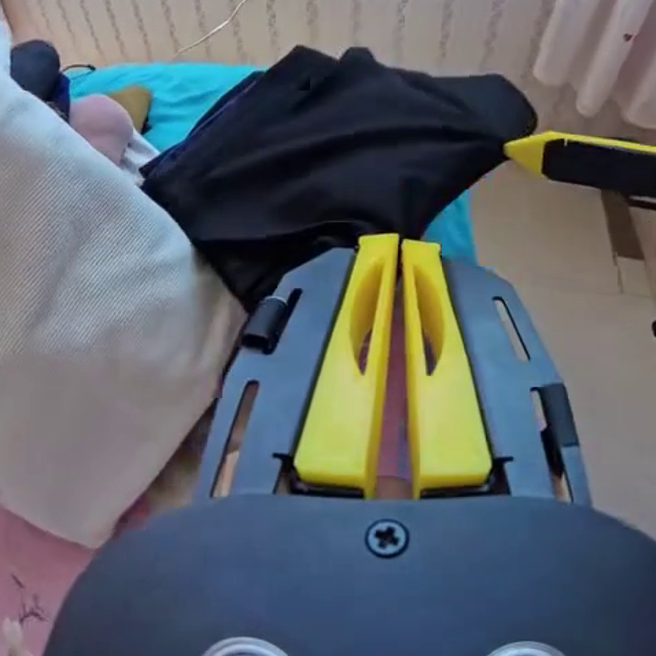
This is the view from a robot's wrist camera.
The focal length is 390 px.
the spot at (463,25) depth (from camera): 92.6 cm
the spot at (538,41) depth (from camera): 87.6 cm
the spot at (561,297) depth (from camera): 118.4 cm
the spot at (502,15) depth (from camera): 84.5 cm
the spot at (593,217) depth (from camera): 127.0 cm
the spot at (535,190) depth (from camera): 135.3 cm
